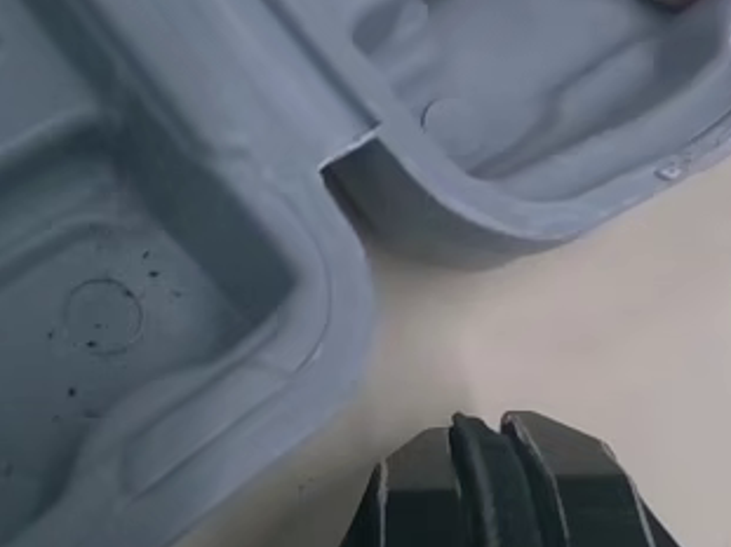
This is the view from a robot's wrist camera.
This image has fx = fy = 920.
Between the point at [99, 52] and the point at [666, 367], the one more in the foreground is the point at [99, 52].
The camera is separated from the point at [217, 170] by 9 centimeters.
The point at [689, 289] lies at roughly 12 centimeters from the camera.
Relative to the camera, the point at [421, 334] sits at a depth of 11 centimeters.
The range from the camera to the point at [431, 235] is 10 centimeters.
